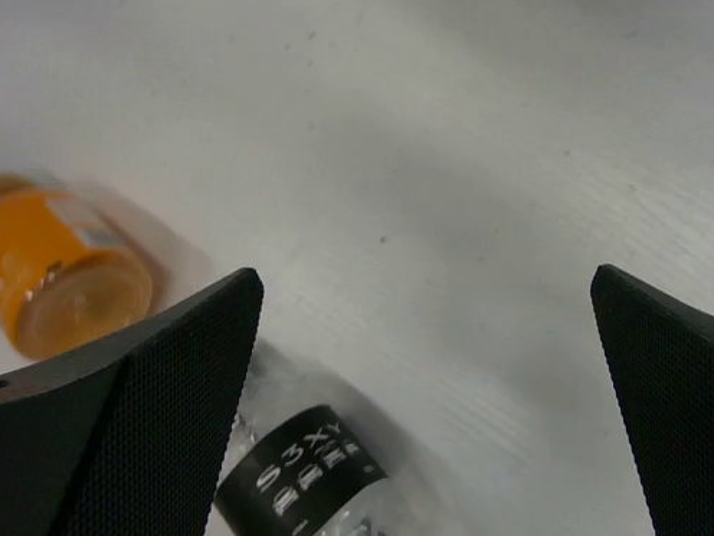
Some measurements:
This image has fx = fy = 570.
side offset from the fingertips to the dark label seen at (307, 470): Left 48 mm.
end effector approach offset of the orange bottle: 49 mm.
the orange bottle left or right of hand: Left.
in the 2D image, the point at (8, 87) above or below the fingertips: Above.
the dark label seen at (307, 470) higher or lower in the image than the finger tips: Lower.
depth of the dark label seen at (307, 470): 223 mm.
